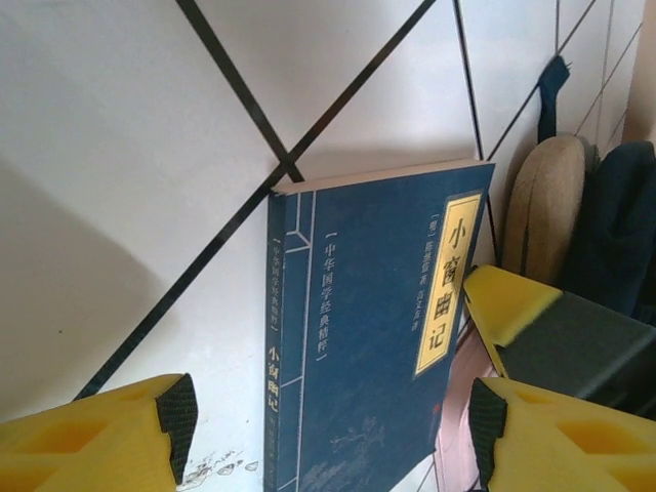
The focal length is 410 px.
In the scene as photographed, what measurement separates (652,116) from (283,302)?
0.54 m

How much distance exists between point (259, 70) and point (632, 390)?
182 millimetres

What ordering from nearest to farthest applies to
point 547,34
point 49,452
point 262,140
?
point 49,452, point 262,140, point 547,34

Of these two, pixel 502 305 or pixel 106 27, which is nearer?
pixel 106 27

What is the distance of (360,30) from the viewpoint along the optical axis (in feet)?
0.41

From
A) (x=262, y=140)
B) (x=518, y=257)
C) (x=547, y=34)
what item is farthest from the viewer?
(x=518, y=257)

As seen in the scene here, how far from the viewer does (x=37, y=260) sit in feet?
0.27

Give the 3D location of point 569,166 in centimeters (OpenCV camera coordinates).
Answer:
(14.2, -4.8, 23.4)

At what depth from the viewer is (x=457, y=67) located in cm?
17.2

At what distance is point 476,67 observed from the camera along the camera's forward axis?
0.18 metres

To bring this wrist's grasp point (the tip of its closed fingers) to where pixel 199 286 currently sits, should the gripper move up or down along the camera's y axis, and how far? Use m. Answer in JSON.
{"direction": "up", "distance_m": 0.024}

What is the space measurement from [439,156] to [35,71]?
15.2 cm

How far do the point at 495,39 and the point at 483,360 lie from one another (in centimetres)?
19.8

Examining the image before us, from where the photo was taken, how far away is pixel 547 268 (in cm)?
25.5

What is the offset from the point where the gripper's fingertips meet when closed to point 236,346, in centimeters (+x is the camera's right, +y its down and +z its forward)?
(-3.0, -0.3, 3.4)

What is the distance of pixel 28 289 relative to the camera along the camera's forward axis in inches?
3.20

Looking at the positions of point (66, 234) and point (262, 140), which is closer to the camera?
point (66, 234)

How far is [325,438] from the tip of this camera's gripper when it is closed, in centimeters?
8.3

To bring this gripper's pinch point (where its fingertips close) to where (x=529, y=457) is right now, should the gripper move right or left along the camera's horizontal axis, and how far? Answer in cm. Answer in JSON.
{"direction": "right", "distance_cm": 3.4}

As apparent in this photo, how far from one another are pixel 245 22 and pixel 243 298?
2.96 inches

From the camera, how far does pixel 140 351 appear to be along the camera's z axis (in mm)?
104

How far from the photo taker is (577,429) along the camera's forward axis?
0.07 meters

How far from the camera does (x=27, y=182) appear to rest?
7.6 cm

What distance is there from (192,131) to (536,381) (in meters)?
0.15

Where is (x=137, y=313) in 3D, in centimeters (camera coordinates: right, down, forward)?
(-4.7, 1.6, 10.0)

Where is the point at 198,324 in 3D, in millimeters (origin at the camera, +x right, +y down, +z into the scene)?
(-36, 22, 115)
